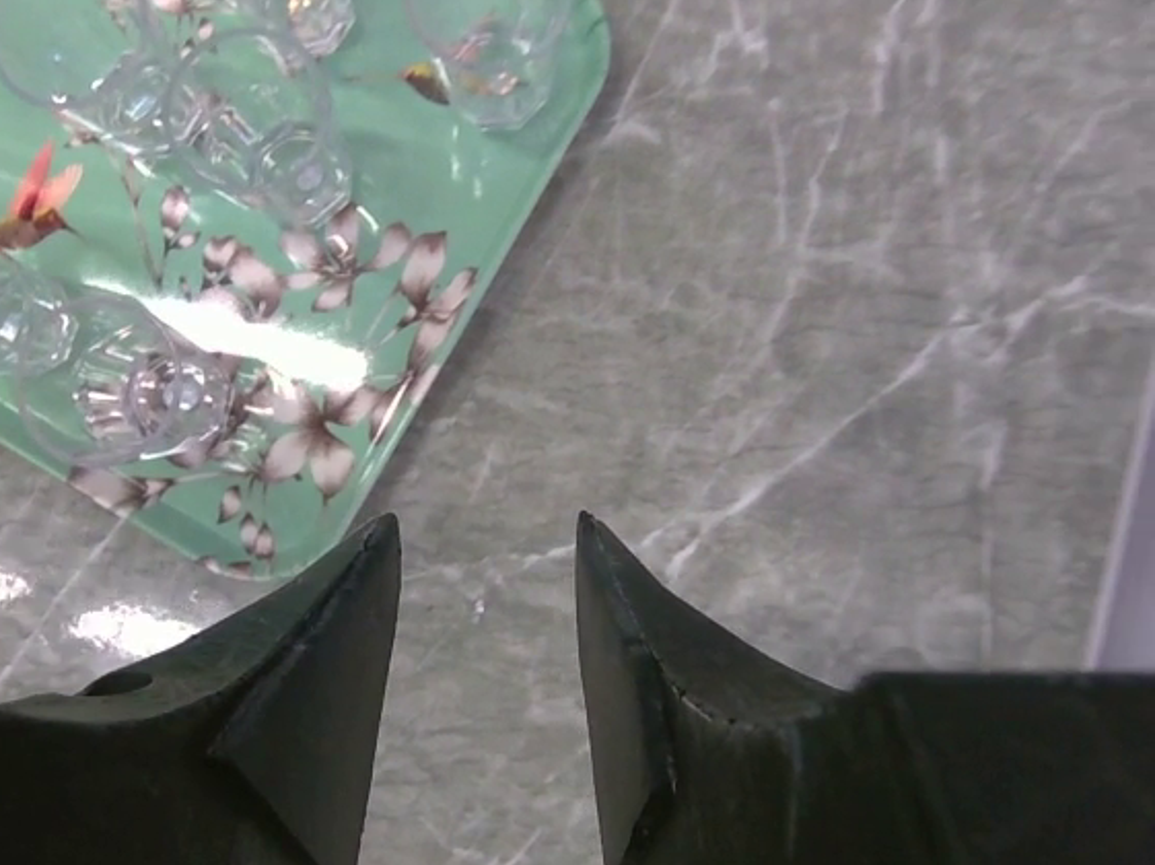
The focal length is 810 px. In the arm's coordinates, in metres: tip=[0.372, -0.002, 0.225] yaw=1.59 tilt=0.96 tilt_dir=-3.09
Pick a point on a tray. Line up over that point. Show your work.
Tray: pixel (357, 363)
Where the gripper would land: (528, 519)
Error right in the image: about -0.077 m
Error up in the image: about 0.069 m
Image right, in the arm's axes = (cos(yaw), sin(yaw)) = (cos(1.59), sin(1.59)) = (-0.019, 1.000)
Image up, in the arm's axes = (-sin(yaw), cos(yaw)) = (-1.000, -0.019)
Move = error right * image right + error up * image up = -0.077 * (-0.019, 1.000) + 0.069 * (-1.000, -0.019) = (-0.068, -0.078) m
Target = tip + move = (0.372, -0.002) + (-0.068, -0.078) = (0.304, -0.080) m
Distance to move = sqrt((-0.068)^2 + (-0.078)^2) = 0.103 m
Lined up to begin with (within 0.02 m)? 0.103 >= 0.02, so no
